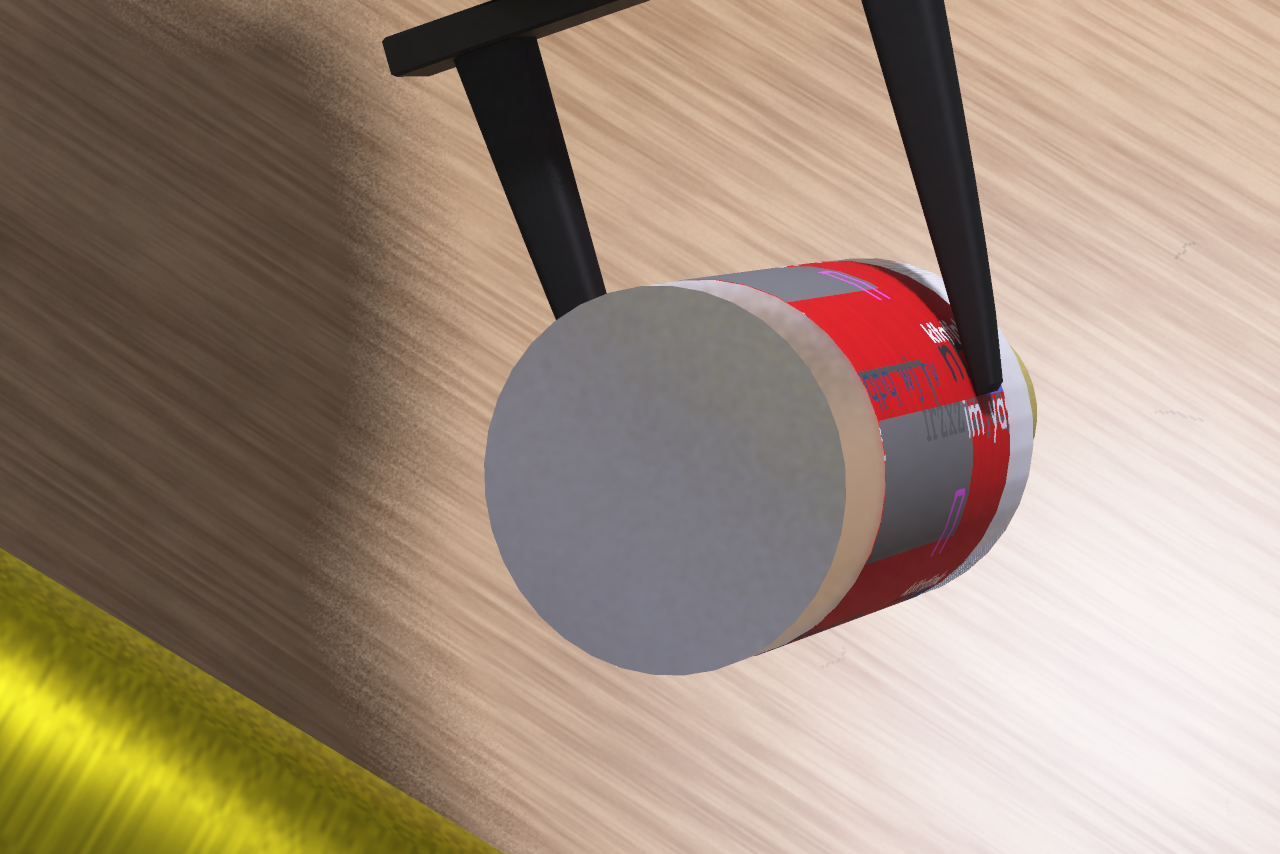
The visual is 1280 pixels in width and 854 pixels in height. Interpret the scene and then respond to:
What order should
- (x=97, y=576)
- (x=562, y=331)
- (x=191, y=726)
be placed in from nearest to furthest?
(x=191, y=726) < (x=562, y=331) < (x=97, y=576)

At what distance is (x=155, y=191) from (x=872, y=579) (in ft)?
1.144

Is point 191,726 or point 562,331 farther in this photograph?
point 562,331

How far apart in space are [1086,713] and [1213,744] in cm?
2.6

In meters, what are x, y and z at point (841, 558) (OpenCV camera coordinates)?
(0.026, 0.017, 0.526)

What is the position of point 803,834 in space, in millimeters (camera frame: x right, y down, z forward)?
(32, 80, 803)

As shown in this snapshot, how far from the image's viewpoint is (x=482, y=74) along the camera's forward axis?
1.950 feet

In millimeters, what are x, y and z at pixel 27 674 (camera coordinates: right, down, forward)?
(-52, 21, 345)

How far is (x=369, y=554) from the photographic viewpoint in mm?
828

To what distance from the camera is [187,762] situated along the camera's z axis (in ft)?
1.142

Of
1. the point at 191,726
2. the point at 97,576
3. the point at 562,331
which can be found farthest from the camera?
the point at 97,576

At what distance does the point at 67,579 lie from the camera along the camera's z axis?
0.827 meters

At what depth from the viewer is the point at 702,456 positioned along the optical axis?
1.734ft

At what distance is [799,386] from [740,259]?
0.330 meters

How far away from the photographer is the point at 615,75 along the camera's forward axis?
0.869m

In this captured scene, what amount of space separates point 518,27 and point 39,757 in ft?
0.865

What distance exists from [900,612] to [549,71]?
0.142 meters

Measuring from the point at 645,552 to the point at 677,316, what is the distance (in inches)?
1.22

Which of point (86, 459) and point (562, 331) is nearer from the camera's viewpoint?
point (562, 331)

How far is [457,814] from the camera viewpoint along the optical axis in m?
0.806

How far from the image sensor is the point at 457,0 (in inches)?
34.51

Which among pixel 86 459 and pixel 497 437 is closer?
pixel 497 437

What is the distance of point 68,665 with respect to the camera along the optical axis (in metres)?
0.348
